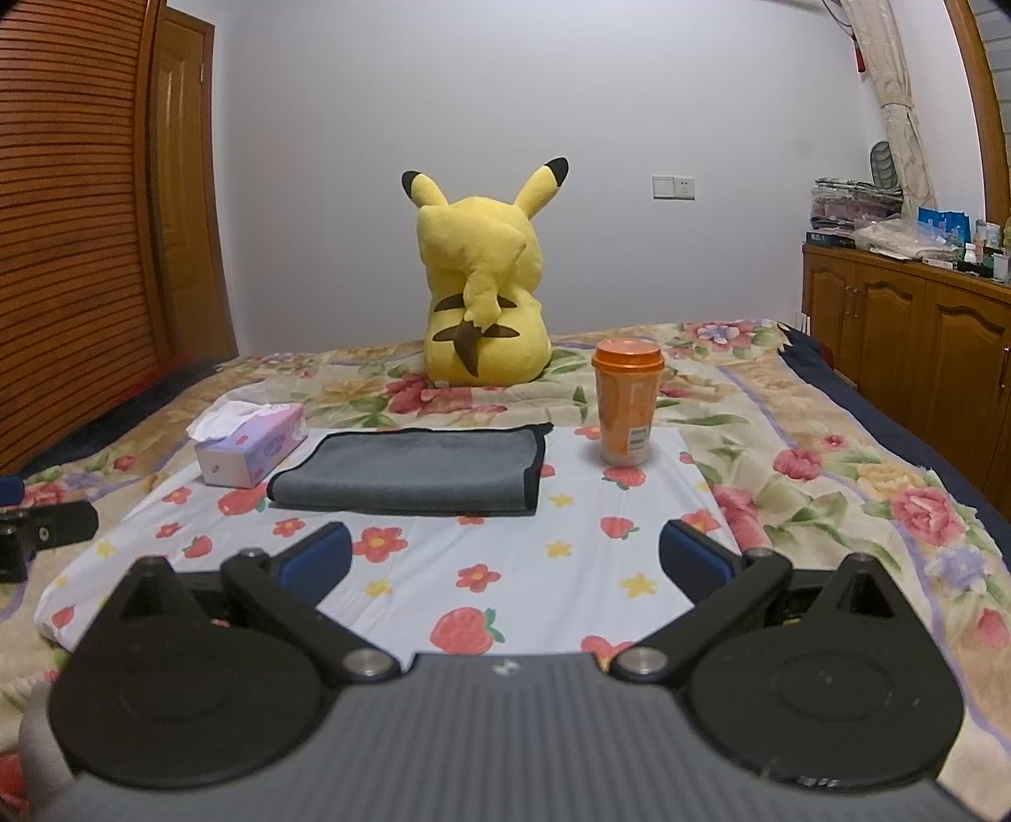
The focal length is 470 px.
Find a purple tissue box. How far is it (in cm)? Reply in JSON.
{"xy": [237, 460], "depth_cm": 49.6}
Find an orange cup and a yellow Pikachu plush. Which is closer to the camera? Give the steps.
Orange cup: pixel (630, 367), depth ≈ 47.2 cm
Yellow Pikachu plush: pixel (479, 246), depth ≈ 74.6 cm
Compare the depths: 47.2 < 74.6
Closer: orange cup
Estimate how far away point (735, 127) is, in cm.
143.5
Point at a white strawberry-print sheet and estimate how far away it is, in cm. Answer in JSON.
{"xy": [567, 578], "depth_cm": 35.9}
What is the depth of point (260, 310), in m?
1.87
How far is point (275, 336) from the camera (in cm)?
191.2
